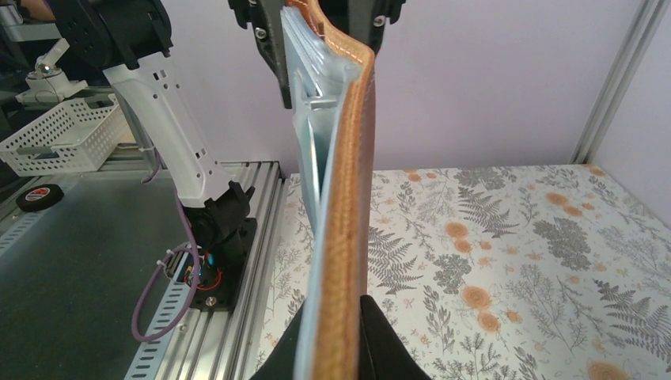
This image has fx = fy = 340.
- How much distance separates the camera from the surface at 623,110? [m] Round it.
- The distance between the camera and the surface at 623,110 comes out to 0.70 m.
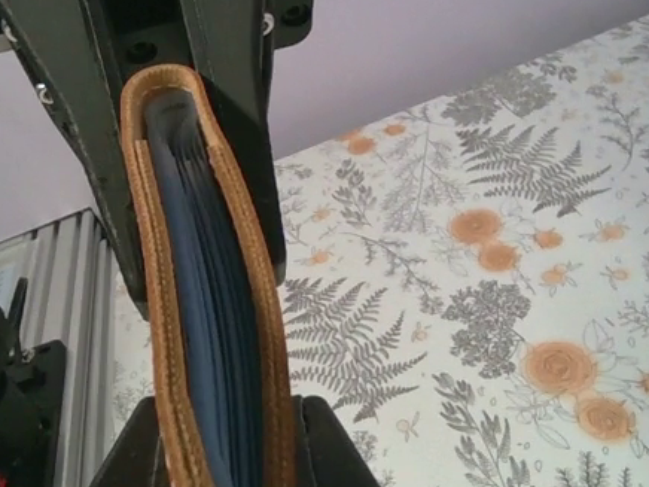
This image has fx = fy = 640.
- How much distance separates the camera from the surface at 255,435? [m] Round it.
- The distance between the camera and the surface at 255,435 comes out to 0.07 m.
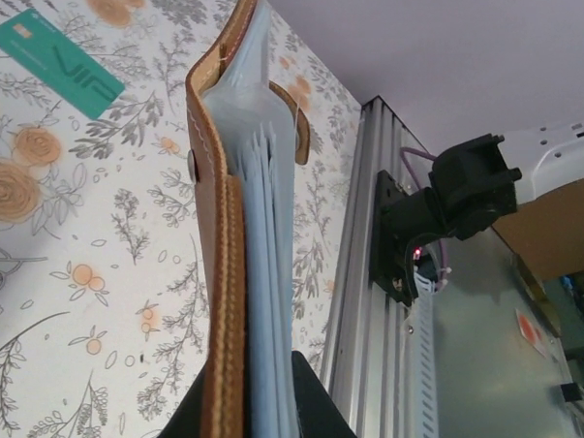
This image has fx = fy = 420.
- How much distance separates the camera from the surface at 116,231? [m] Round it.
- The distance between the camera and the surface at 116,231 comes out to 0.26 m.
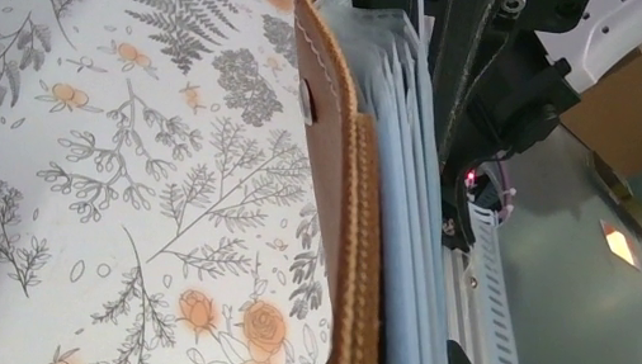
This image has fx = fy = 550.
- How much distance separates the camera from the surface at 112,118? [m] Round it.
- The distance between the camera and the surface at 112,118 comes out to 0.32 m.
